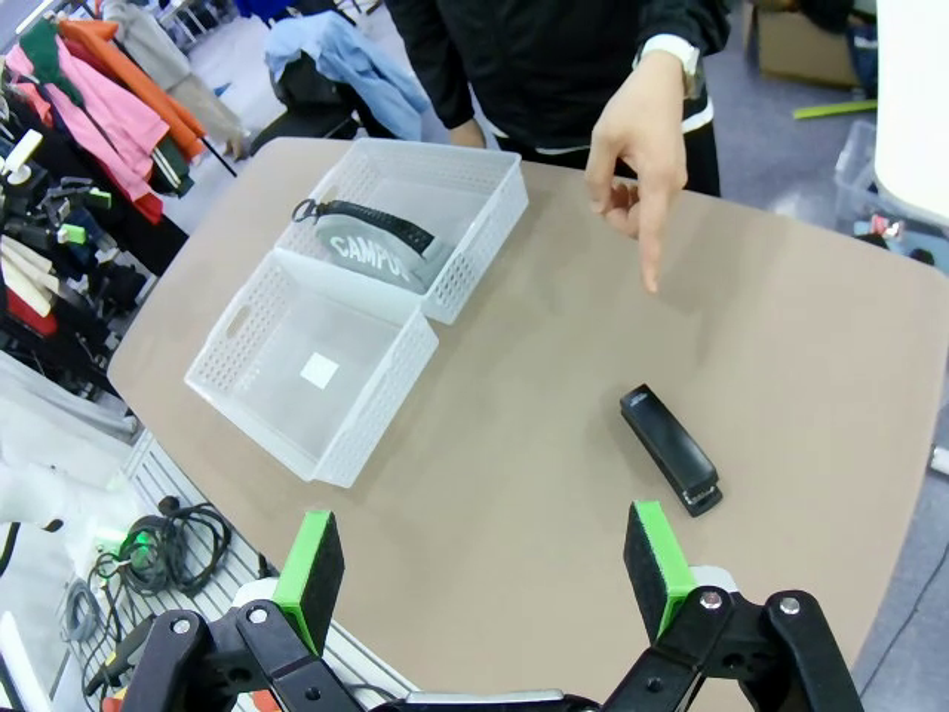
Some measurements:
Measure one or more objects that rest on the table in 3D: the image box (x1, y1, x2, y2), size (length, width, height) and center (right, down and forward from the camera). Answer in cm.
- black stapler: [620, 384, 722, 516]; [11.3, 3.5, 5.9]; [16.2, 7.8, 42.5] cm

